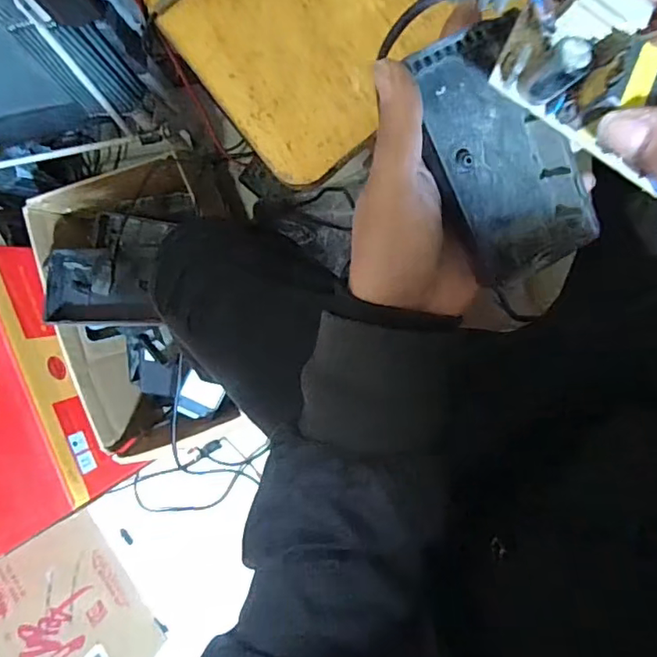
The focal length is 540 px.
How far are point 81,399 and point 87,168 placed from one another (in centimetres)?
41.2

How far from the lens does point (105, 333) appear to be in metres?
0.83

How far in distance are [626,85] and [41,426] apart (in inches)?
29.74

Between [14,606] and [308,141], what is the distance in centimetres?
84.2

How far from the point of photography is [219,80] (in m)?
0.36

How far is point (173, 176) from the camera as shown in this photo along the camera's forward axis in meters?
0.75

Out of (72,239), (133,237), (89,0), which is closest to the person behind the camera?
(89,0)

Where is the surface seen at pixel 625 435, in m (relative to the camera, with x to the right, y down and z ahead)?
(0.167, 0.059, 0.302)

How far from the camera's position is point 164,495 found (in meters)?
1.04

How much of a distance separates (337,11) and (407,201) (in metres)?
0.17

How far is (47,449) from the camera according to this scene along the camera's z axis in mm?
725

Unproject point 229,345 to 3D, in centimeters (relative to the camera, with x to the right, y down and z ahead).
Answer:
(-8.4, 1.3, 46.5)

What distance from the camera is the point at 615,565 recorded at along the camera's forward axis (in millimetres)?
293

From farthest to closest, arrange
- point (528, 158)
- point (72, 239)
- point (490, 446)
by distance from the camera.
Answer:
point (72, 239), point (490, 446), point (528, 158)

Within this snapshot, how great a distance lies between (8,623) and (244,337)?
666 mm

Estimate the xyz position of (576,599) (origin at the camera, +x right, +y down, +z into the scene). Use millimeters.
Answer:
(133, 143, 293)

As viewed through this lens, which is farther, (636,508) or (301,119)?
(301,119)

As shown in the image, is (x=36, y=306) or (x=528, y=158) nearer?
(x=528, y=158)

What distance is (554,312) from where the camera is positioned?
31.3 centimetres

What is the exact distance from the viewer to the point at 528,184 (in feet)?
0.96

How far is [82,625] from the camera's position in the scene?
2.995 feet

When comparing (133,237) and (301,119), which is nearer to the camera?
(301,119)

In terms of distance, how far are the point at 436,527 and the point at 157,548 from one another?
915mm
